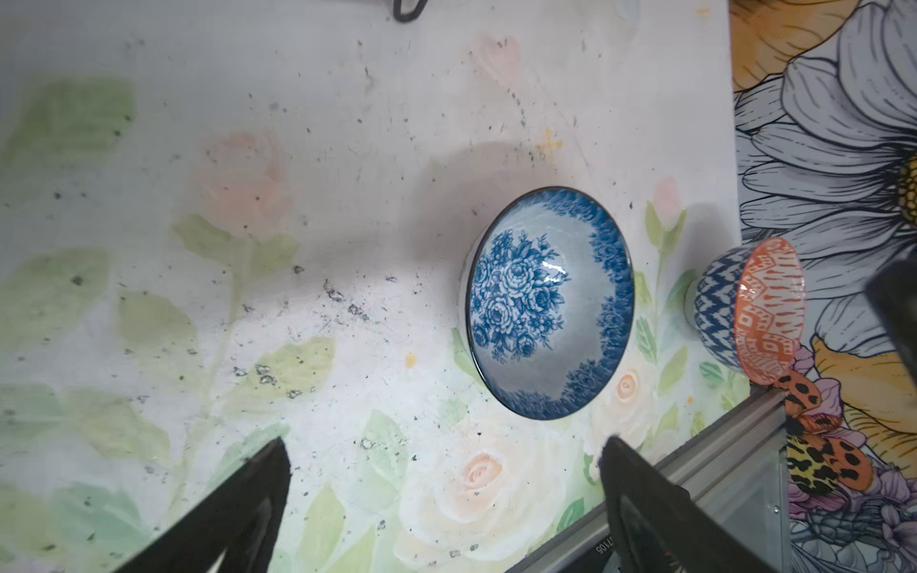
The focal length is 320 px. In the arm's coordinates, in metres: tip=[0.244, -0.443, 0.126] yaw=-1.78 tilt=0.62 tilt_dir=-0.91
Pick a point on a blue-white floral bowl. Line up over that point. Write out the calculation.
Blue-white floral bowl: pixel (546, 301)
Spot straight below the gripper: (368, 368)
Offset right in the picture ≈ 0.123 m
Offset up in the picture ≈ 0.034 m
Picture right, in the arm's axes = (cos(yaw), sin(yaw)) = (cos(-1.78), sin(-1.78)) = (-0.208, -0.978)
Picture up, in the arm's axes = (-sin(yaw), cos(yaw)) = (0.978, -0.208)
Move = offset right × picture right + offset up × picture up = 0.123 × (-0.208, -0.978) + 0.034 × (0.978, -0.208) = (0.008, -0.127) m
Goal = tip + move = (0.244, -0.443) + (0.008, -0.127) = (0.252, -0.570) m
Distance to move = √(0.008² + (-0.127)²) = 0.127 m
Lined up before the move (within 0.02 m)? 0.127 ≥ 0.02, so no
